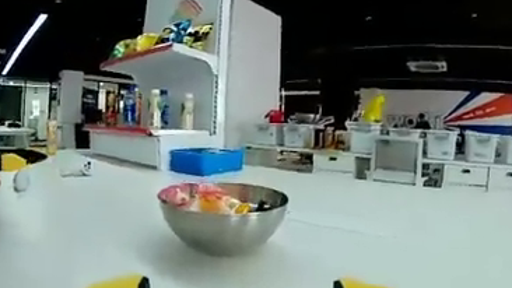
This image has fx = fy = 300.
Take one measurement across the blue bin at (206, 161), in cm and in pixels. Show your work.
Physical size ≈ 32.0 cm
Opposite edges: (169, 162), (244, 162)
Size in pixels = 244 - 169 = 75 px
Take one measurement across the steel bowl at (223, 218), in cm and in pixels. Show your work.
Physical size ≈ 16.0 cm
Opposite edges: (165, 219), (281, 219)
Size in pixels = 281 - 165 = 116 px
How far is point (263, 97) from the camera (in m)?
3.706
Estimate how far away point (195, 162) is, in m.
1.117
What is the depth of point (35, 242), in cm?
36.9
